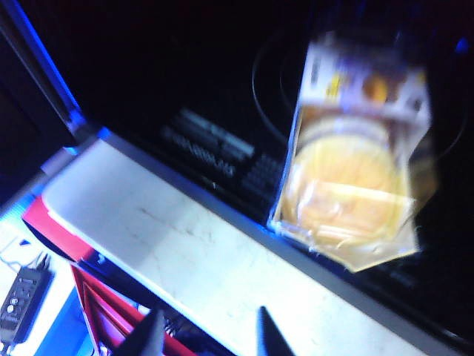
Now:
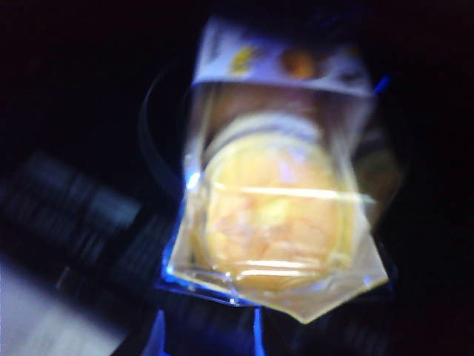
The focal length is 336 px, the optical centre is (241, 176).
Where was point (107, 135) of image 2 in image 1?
[229, 95]
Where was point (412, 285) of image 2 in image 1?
[449, 214]
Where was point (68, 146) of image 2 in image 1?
[204, 103]
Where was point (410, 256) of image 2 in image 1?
[452, 195]
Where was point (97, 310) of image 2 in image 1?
[232, 208]
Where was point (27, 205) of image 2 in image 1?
[184, 142]
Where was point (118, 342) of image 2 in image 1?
[244, 228]
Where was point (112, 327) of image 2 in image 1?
[241, 219]
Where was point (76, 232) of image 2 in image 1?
[216, 161]
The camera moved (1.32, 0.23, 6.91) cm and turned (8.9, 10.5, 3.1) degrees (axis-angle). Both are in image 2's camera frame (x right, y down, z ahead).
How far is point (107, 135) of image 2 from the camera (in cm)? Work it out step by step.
Match in image 1: (229, 95)
Lens distortion: small
Without the rotation = (229, 95) rotated by (-8.9, -10.5, -3.1) degrees = (164, 150)
Disparity in x = 164 - 107 = 57 px
Pixels from centre = 164 - 241 = -77 px
Depth = (focal length × move right - pixels from centre × move ahead) / disparity = (336 × 1.32 - (-77) × 6.91) / 57 = (443.52 - (-532.07)) / 57 = 975.59 / 57 = 17.1 cm
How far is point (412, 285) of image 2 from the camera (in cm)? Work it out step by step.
Match in image 1: (449, 214)
Lens distortion: small
Without the rotation = (449, 214) rotated by (-8.9, -10.5, -3.1) degrees = (379, 253)
Disparity in x = 379 - 412 = -33 px
Pixels from centre = 379 - 241 = 138 px
Depth = (focal length × move right - pixels from centre × move ahead) / disparity = (336 × 1.32 - 138 × 6.91) / (-33) = (443.52 - 953.58) / (-33) = -510.06 / (-33) = 15.5 cm
